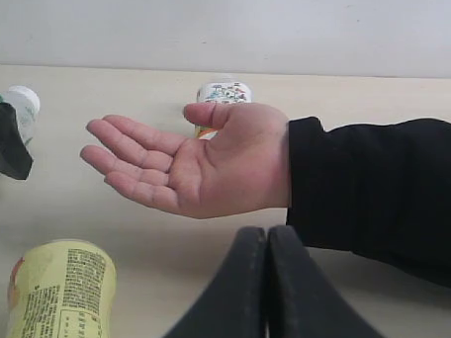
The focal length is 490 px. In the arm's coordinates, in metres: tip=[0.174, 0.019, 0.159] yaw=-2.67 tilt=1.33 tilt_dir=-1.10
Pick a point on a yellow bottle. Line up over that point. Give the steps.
Yellow bottle: at (55, 305)
Going straight down, the gripper lands: below the picture
Error right in the picture ≈ -0.110 m
Error up in the picture ≈ 0.090 m
Picture right, in the arm's axes = (cos(yaw), sin(yaw)) = (cos(-2.67), sin(-2.67)) = (-0.891, -0.454)
Picture up, in the arm's axes = (-sin(yaw), cos(yaw)) = (0.454, -0.891)
Move = error right × picture right + error up × picture up = -0.110 × (-0.891, -0.454) + 0.090 × (0.454, -0.891) = (0.139, -0.030) m
New position = tip + move = (0.174, 0.019) + (0.139, -0.030) = (0.313, -0.011) m
Length of the move = √(0.139² + (-0.030)²) = 0.142 m
Lined up before the move (within 0.02 m)? 0.142 ≥ 0.02, so no
